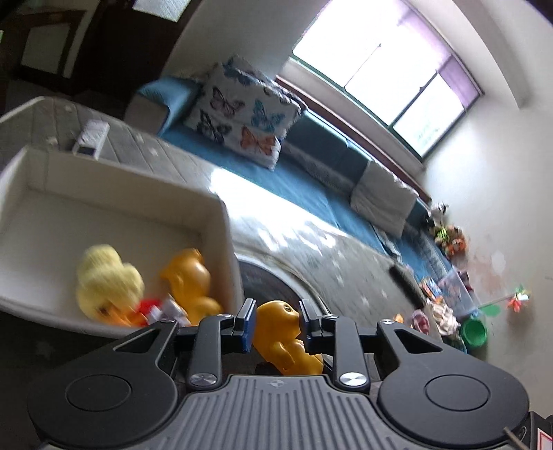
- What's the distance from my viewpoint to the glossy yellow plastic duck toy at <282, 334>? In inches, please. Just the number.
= 6.0
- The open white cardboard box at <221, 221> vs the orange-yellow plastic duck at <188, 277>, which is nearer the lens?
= orange-yellow plastic duck
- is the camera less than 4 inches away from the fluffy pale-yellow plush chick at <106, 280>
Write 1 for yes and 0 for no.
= 0
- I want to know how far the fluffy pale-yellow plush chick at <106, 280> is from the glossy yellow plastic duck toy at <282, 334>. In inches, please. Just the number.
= 5.7
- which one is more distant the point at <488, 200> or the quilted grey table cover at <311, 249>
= point at <488, 200>
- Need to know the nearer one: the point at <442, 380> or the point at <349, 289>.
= point at <442, 380>
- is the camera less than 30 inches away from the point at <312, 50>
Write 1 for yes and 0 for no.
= 0
